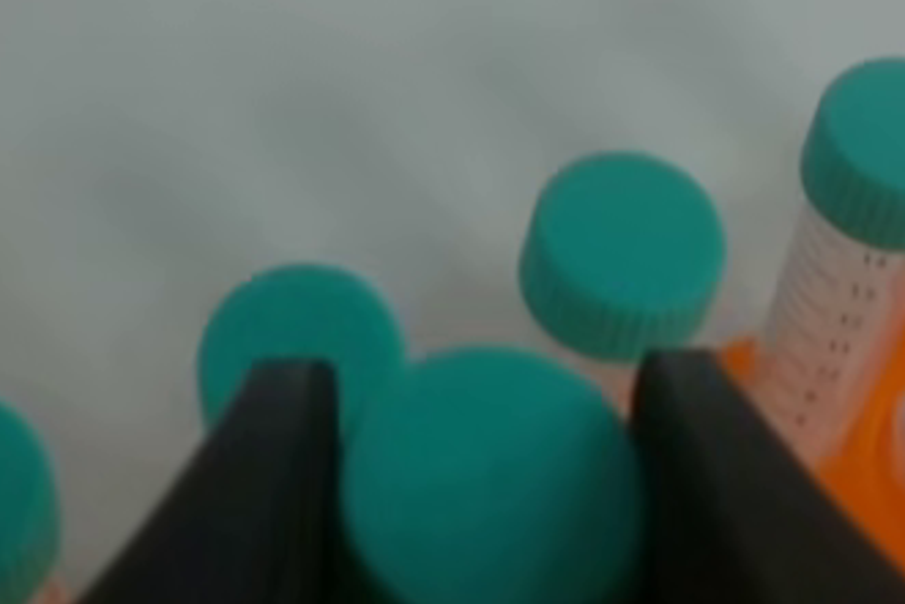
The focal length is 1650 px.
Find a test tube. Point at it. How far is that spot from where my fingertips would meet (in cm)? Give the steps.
Where the fingertips would meet: at (487, 477), depth ≈ 12.4 cm
Test tube: at (493, 512), depth ≈ 10.4 cm
Ahead = object depth - fingertip depth = 10.4 - 12.4 = -2.0 cm
Right of the fingertips ≈ 0.0 cm
Down from the fingertips ≈ -0.3 cm
Straight-line distance = sqrt(ahead^2 + right^2 + down^2) = sqrt((-2.0)^2 + 0.0^2 + (-0.3)^2) = 2.0 cm
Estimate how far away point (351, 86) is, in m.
0.339
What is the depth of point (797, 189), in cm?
32.4
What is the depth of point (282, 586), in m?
0.091
